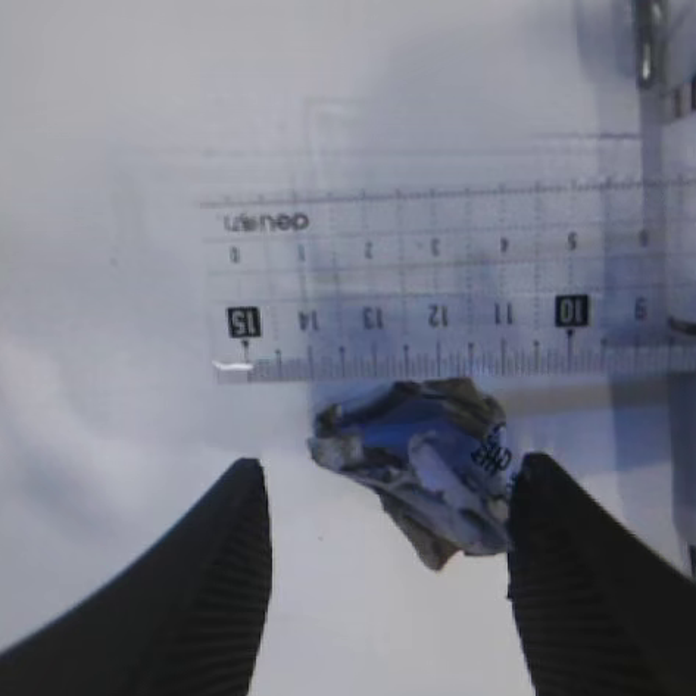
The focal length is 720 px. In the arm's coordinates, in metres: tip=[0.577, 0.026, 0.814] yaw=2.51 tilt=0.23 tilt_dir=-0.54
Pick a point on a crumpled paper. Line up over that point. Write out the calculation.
Crumpled paper: pixel (418, 464)
Going straight down, the gripper lands at: (384, 476)
Offset right in the picture ~ 0.006 m
Offset up in the picture ~ 0.004 m
Picture right, in the arm's axes = (cos(yaw), sin(yaw)) = (cos(2.51), sin(2.51)) = (-0.807, 0.590)
Picture up, in the arm's axes = (-sin(yaw), cos(yaw)) = (-0.590, -0.807)
Move = offset right * picture right + offset up * picture up = 0.006 * (-0.807, 0.590) + 0.004 * (-0.590, -0.807) = (-0.007, 0.000) m
New position = tip + move = (0.577, 0.026) + (-0.007, 0.000) = (0.570, 0.026) m
Distance to move = sqrt((-0.007)**2 + 0.000**2) = 0.007 m
Lined up before moving (within 0.02 m)? 0.007 < 0.02, so yes
